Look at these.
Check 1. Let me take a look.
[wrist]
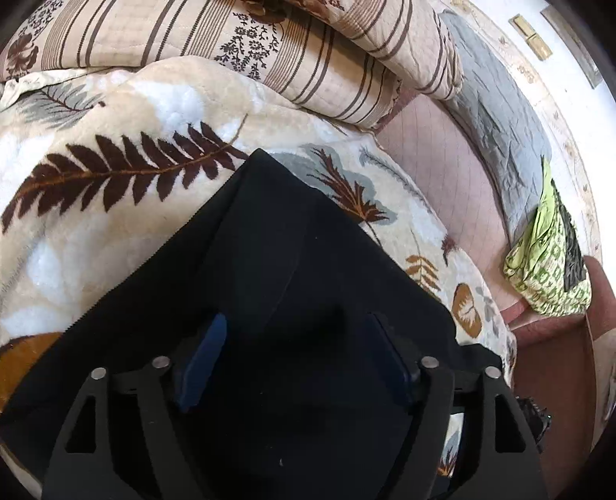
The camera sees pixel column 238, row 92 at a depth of 0.17 m.
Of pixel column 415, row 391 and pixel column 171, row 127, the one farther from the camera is pixel column 171, row 127.
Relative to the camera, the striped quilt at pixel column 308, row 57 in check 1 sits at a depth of 0.21 m.
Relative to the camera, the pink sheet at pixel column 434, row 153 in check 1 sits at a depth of 0.43 m.
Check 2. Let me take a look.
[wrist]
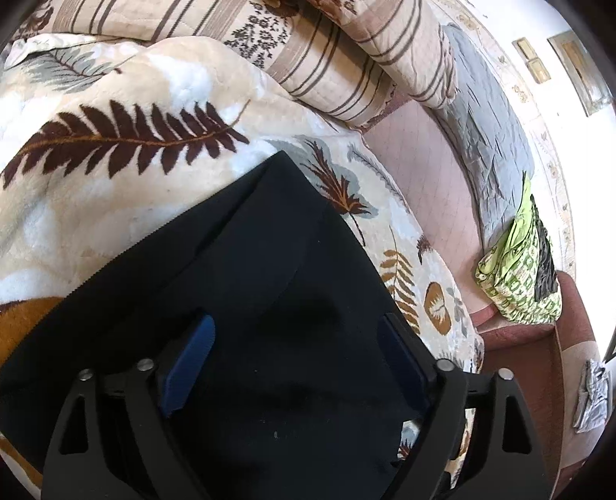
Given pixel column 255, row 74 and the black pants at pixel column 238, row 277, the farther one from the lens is pixel column 255, row 74.
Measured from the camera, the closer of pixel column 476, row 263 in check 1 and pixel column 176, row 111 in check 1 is pixel column 176, row 111 in check 1.
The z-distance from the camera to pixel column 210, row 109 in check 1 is 0.16 m.
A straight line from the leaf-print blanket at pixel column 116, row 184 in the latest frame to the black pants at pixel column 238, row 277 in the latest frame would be 0.09 m long.
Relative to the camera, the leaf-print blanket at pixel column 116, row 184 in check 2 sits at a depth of 0.10 m.
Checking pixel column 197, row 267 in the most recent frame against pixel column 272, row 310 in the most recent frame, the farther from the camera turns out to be pixel column 272, row 310 in the most recent frame.
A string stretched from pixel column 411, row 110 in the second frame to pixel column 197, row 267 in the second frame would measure 0.56 m.
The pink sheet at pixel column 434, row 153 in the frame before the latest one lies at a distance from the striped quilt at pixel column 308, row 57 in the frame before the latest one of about 0.37 m.
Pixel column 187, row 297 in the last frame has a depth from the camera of 0.11 m.
